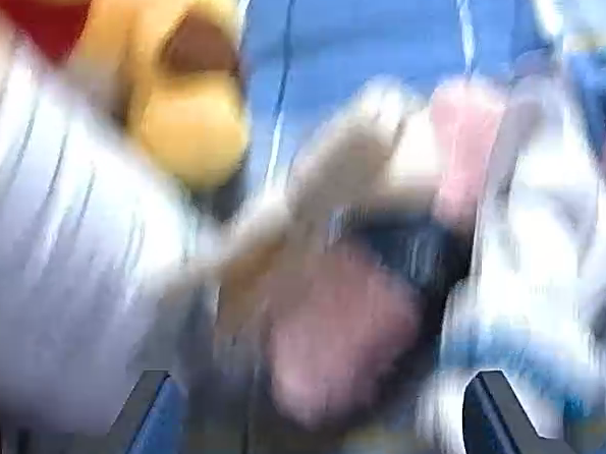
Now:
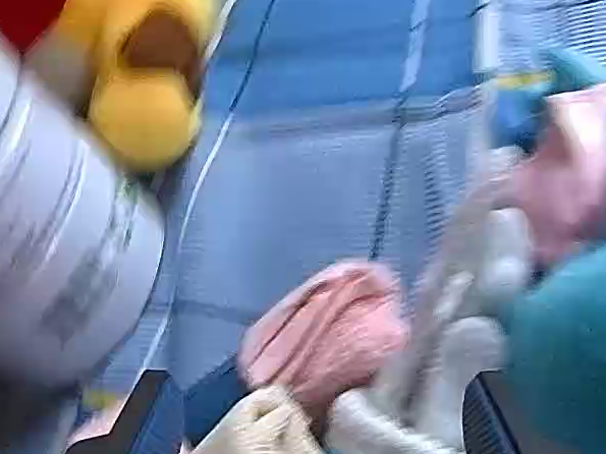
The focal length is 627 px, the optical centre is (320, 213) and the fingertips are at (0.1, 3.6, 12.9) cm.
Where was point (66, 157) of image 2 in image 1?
[130, 178]
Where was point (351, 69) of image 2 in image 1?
[400, 53]
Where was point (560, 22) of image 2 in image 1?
out of view
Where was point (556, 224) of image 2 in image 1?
out of view
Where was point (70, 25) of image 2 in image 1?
[97, 40]
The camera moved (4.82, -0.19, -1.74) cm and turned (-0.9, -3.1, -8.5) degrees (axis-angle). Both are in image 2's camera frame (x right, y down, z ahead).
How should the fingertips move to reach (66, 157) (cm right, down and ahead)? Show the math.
Same point in image 1: (130, 178)
Lens distortion: too large to triangulate
Estimated depth ≈ 23.8 cm
Right of the camera ≈ -10.3 cm
Down from the camera ≈ -2.3 cm
From the fingertips = (right, down, depth) - fingertips = (-10.3, -2.3, 23.8) - (0.1, 3.6, 12.9) = (-10.4, -5.9, 10.9) cm
Would closing now pinch that exact spot? no
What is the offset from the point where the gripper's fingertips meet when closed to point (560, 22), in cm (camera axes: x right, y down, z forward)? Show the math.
Same point in image 1: out of view, so can't triangulate
Estimated depth ≈ 24.5 cm
Right of the camera ≈ 10.3 cm
Down from the camera ≈ -8.2 cm
From the fingertips = (right, down, depth) - fingertips = (10.3, -8.2, 24.5) - (0.1, 3.6, 12.9) = (10.2, -11.8, 11.6) cm
Would closing now pinch that exact spot? no
